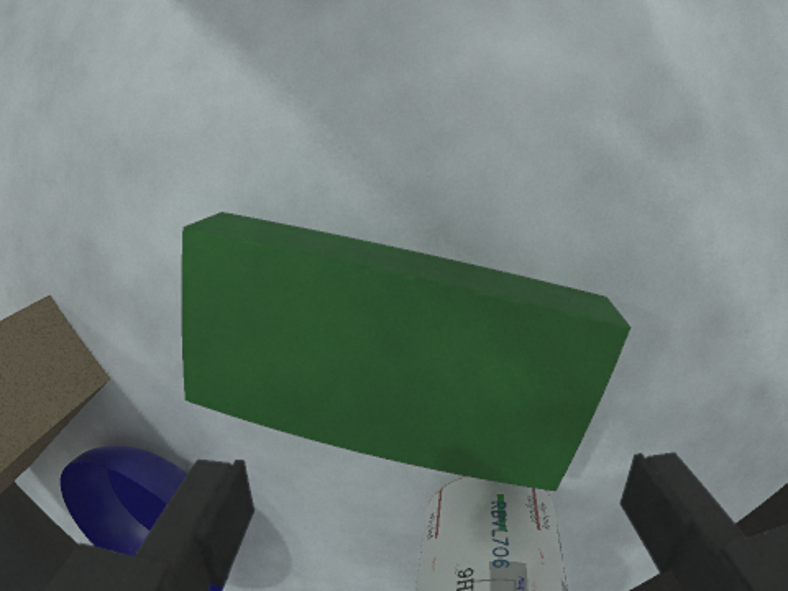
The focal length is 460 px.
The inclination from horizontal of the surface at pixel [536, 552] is 90°.
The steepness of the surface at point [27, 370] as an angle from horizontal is 90°.
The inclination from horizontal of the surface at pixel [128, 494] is 0°.
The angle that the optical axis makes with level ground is 68°.
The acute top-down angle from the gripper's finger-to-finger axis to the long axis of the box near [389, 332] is 11°.
